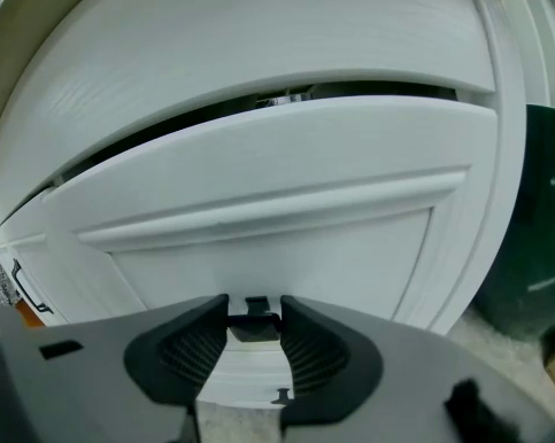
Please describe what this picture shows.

The picture shows a close, wide-angle view of white panelled cabinetry, with a two-fingered gripper in the foreground and part of a dark green object at the right.

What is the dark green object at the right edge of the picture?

It appears to be a dark green container with a smooth, rounded surface, only partly in view.

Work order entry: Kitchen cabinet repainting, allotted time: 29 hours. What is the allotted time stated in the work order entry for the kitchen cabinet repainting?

The allotted time stated is 29 hours.

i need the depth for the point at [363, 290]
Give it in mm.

about 107 millimeters

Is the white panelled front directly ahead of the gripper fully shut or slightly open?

Slightly open

